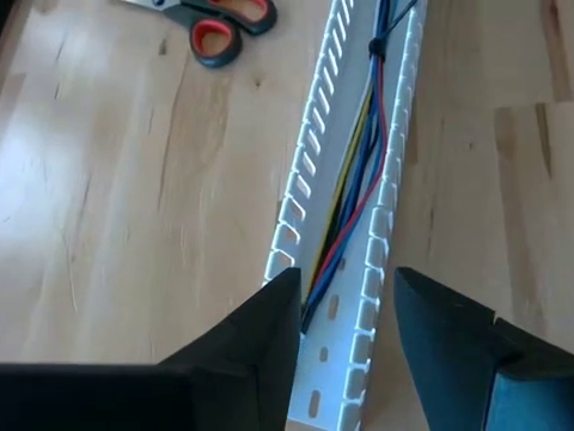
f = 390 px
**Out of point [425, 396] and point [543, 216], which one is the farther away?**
Point [543, 216]

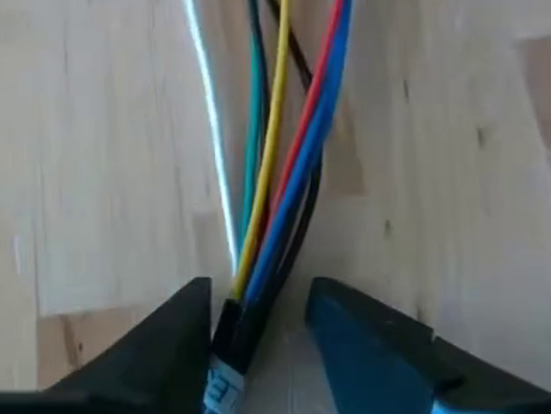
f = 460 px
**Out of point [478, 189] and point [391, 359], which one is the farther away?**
Point [478, 189]

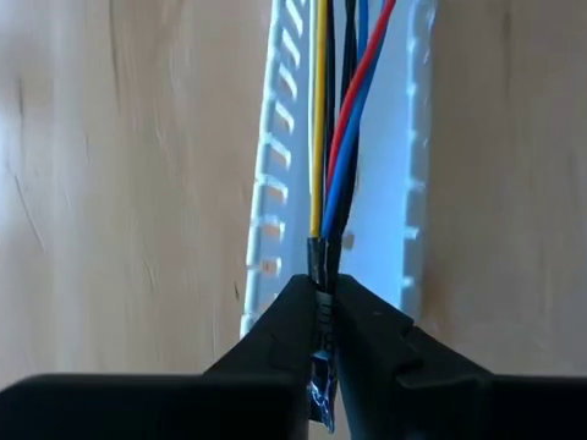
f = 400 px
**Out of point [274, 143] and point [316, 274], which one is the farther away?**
Point [274, 143]

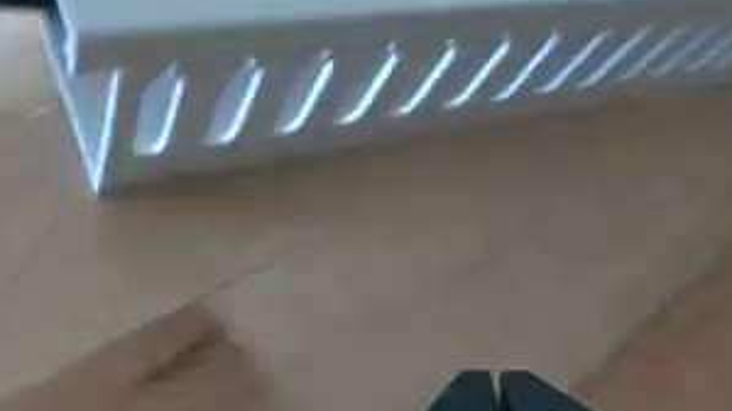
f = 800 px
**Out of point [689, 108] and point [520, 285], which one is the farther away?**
Point [689, 108]

